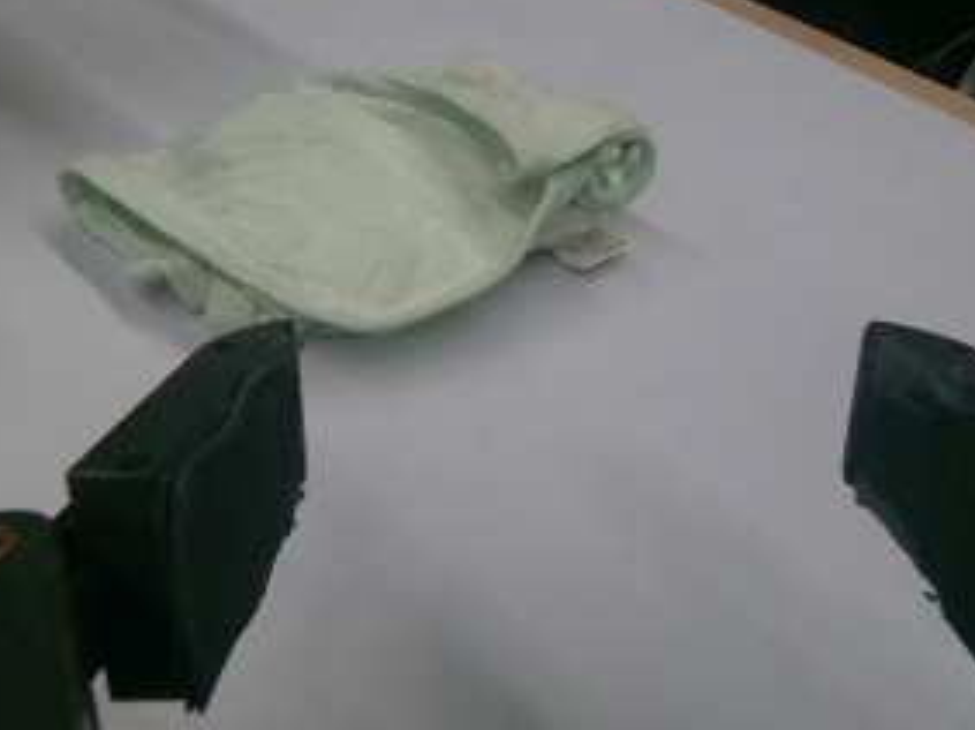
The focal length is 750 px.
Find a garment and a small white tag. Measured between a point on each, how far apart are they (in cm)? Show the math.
Garment: pixel (340, 209), depth ≈ 19.4 cm
Small white tag: pixel (596, 247), depth ≈ 23.1 cm
Offset across the image ≈ 7.0 cm
Depth offset = 23.1 − 19.4 = 3.7 cm
Total distance = √(offset across the image² + depth offset²) = √(7.0² + 3.7²) = 7.9 cm
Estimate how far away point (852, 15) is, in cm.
158.2
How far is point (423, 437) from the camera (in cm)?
17.2
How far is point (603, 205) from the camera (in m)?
0.212
